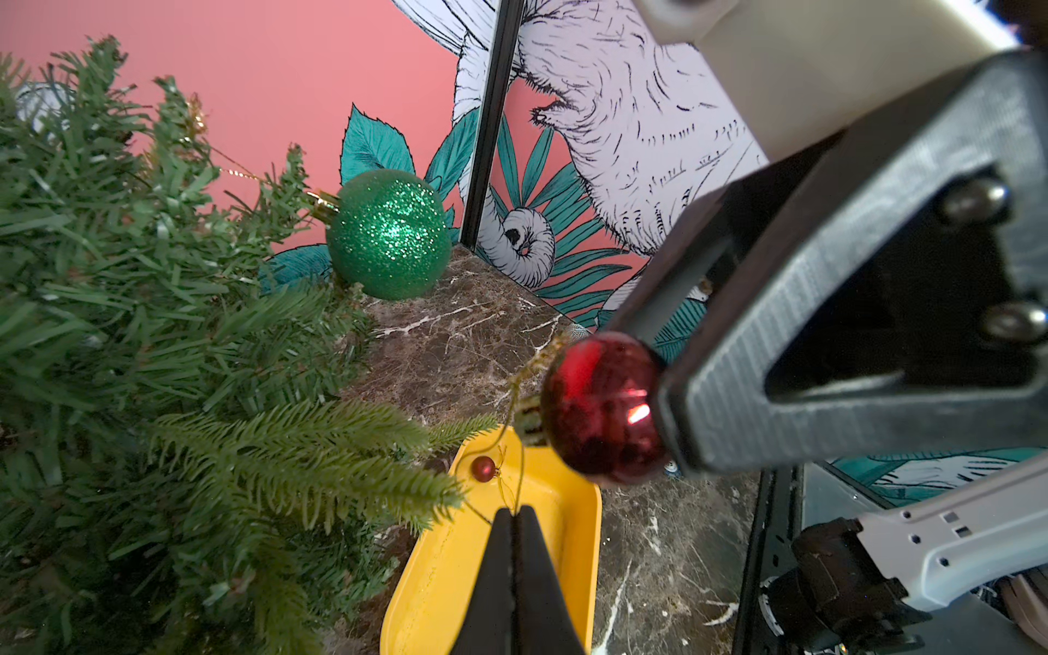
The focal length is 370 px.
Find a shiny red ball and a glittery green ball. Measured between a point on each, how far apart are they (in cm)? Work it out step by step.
Shiny red ball: pixel (482, 467), depth ≈ 43.3 cm
Glittery green ball: pixel (387, 233), depth ≈ 15.8 cm
Difference across the image ≈ 20.0 cm
Depth difference = 43.3 − 15.8 = 27.5 cm
Total distance = √(difference across the image² + depth difference²) = √(20.0² + 27.5²) = 34.0 cm
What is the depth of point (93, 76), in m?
0.128
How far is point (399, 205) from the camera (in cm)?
16.0
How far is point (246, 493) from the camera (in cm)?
12.9
